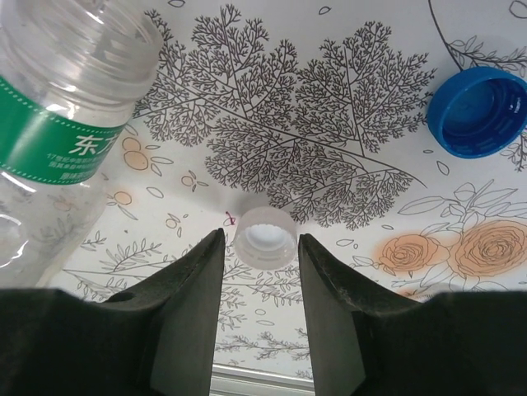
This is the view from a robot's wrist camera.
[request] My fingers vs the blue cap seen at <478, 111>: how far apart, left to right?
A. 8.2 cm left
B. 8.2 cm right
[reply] B.
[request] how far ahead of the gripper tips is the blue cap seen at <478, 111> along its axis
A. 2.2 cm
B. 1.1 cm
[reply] A.
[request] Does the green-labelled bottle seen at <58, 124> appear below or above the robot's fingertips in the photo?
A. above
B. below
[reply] A.
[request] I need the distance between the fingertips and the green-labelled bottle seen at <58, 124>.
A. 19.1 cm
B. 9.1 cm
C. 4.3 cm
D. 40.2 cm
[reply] B.
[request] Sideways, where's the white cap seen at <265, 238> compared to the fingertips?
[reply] 0.2 cm right
